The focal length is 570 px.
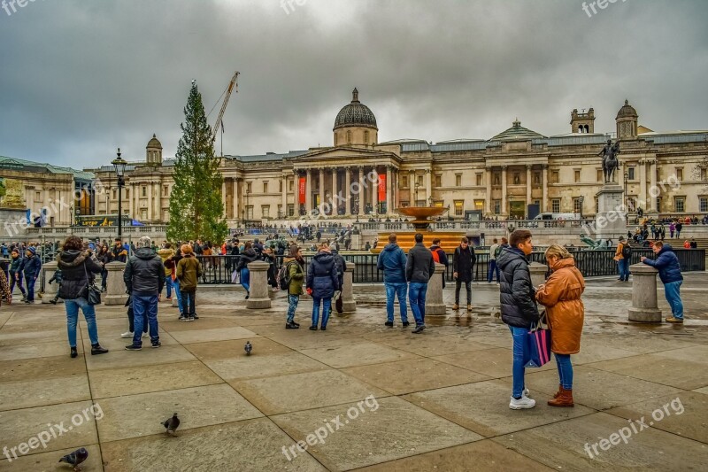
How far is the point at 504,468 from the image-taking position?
491cm

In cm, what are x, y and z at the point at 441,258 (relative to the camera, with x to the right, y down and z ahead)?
(249, 63, 1614)

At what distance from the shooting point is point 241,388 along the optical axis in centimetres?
744

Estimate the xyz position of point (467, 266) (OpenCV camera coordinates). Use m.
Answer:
(3.10, 0.84, 15.42)

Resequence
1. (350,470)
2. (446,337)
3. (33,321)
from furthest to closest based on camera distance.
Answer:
(33,321), (446,337), (350,470)

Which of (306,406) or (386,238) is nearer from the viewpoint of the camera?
(306,406)

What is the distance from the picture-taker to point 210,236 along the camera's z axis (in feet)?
141

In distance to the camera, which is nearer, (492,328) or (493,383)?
(493,383)

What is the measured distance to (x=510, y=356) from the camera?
9.32 meters

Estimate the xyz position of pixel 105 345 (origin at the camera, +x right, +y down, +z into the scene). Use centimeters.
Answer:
(-462, 204, 1053)

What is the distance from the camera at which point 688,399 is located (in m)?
6.84

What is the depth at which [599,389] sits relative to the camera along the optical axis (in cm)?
734

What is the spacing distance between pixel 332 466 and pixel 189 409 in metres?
2.31

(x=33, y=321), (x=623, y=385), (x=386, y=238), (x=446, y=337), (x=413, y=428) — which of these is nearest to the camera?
(x=413, y=428)

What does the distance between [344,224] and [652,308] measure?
64.8 meters

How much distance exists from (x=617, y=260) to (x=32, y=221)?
6372 centimetres

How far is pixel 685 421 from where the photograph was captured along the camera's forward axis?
605 centimetres

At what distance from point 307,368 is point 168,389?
2.03 metres

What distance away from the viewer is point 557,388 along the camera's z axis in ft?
24.4

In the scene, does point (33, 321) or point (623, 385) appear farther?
point (33, 321)

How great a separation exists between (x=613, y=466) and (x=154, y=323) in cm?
810

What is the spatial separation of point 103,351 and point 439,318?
24.9 feet

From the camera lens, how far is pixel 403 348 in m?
9.98
